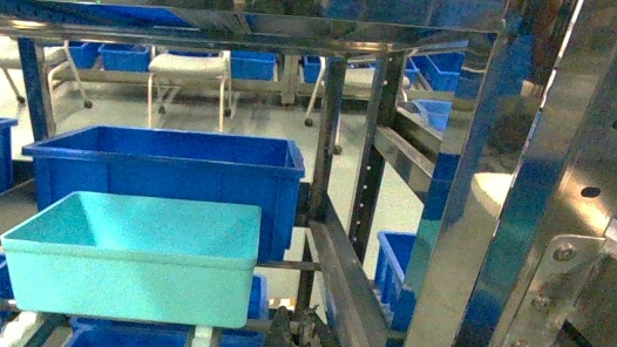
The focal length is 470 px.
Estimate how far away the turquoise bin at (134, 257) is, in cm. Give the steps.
Actual size ≈ 31.7 cm
Endpoints: (4, 247), (253, 268)
Apparent size = √((253 - 4)² + (268 - 247)²) = 250 px
Depth = focal length × actual size / apparent size = 470 × 31.7 / 250 = 59.6 cm
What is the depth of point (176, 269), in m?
0.593
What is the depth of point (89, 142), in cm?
108.6
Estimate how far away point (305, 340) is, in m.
0.085
